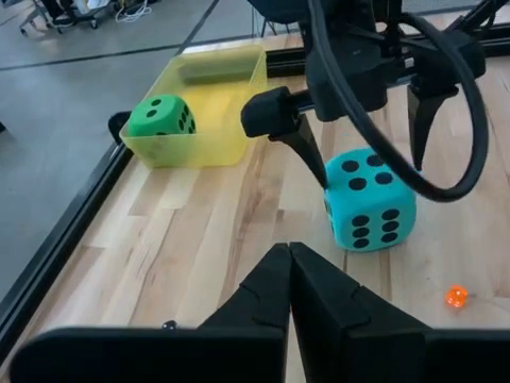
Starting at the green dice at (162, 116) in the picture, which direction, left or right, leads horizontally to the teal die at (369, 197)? Right
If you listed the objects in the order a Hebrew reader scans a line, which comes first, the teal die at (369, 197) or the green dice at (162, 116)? The teal die
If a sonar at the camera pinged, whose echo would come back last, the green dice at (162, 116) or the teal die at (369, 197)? The green dice
